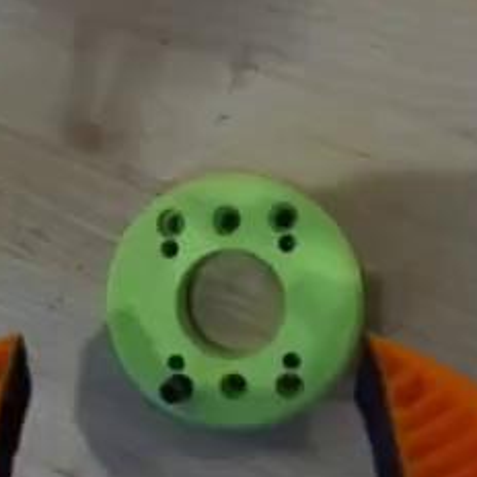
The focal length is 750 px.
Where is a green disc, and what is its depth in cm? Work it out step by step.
Pixel: (221, 387)
Edges: (107, 301), (360, 301)
Span in the image = 360 - 107 = 253 px
Actual span ≈ 8.7 cm
Depth = focal length × actual span / span in the image = 750 × 8.7 / 253 = 25.8 cm
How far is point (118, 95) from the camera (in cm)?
27.8
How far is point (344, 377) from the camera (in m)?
0.271
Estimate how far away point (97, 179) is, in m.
0.282
